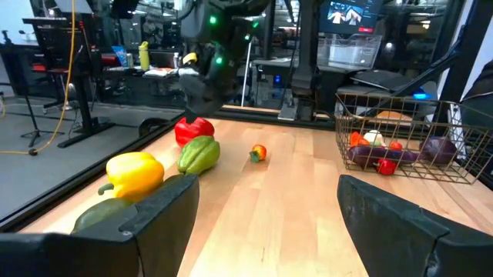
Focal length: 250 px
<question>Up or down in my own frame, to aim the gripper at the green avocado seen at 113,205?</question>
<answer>down</answer>
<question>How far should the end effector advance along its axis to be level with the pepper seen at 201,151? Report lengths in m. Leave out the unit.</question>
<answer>0.335</answer>
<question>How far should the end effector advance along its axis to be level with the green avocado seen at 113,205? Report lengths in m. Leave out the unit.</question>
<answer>0.172</answer>
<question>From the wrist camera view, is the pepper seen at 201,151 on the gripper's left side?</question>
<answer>yes</answer>
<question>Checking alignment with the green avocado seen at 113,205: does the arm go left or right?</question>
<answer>left</answer>
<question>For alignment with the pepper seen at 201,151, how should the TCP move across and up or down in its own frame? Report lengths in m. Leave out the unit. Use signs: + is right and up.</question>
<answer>[-0.100, -0.121]</answer>
